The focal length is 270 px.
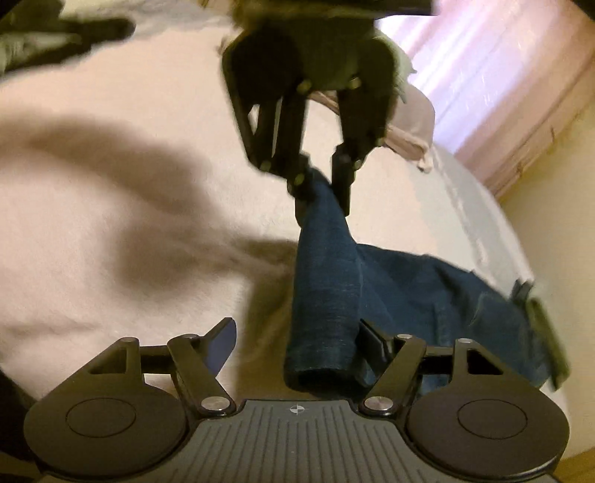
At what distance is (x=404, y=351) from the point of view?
0.265 feet

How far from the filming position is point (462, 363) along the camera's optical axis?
6.7 cm

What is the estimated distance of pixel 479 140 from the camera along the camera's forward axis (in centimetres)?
174.9

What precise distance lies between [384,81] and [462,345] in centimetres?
16.9

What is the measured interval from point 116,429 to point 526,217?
2.678 m

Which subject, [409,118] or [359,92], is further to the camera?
[409,118]

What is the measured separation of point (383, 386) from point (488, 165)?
102.41 inches

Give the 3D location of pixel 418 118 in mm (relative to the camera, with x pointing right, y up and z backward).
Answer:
(383, 403, -694)

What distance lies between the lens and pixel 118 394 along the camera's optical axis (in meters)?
0.053

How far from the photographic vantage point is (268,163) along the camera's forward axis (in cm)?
17.5

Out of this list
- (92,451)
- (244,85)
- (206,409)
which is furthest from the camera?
(244,85)

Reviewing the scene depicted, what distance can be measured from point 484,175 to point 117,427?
2683 millimetres

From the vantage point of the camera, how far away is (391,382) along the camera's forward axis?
6.4cm

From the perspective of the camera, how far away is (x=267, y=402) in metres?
0.058

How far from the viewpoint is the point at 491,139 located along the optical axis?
5.574 ft

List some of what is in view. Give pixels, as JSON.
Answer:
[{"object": "jeans", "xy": [409, 293]}, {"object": "pink curtain", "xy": [483, 74]}]

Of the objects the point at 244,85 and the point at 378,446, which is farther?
the point at 244,85

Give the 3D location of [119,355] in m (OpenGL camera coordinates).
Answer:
(-0.055, -0.033, -0.073)
